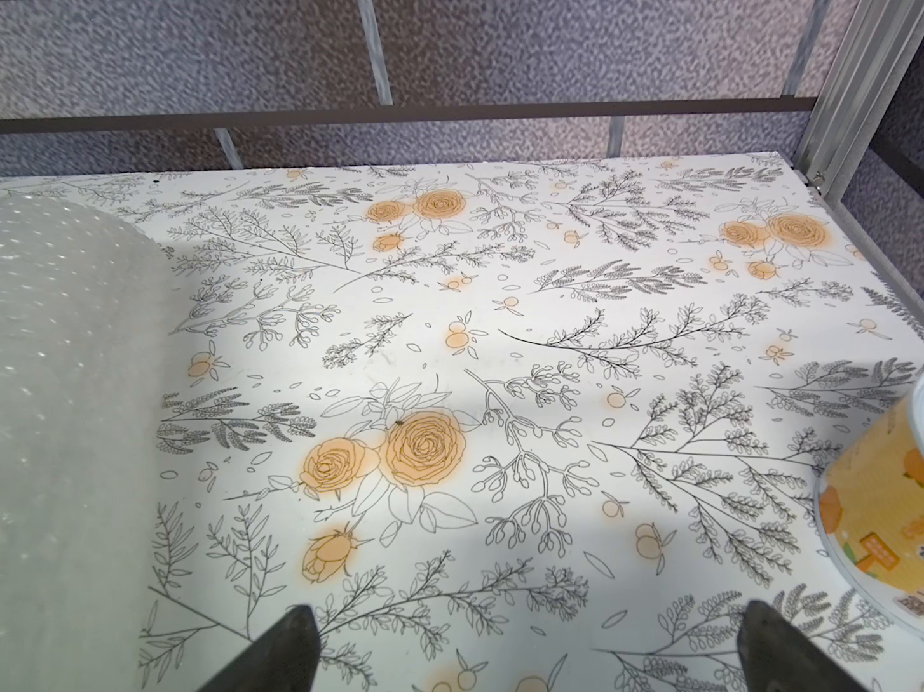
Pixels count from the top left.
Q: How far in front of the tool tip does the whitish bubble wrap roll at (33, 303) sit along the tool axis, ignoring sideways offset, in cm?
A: The remaining forward travel before the fingers are even with the whitish bubble wrap roll at (33, 303) is 9.7 centimeters.
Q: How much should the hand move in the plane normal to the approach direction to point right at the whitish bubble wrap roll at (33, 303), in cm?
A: To line the gripper up with the whitish bubble wrap roll at (33, 303) in its own frame, it should move 19.2 centimeters to the left and 4.0 centimeters up.
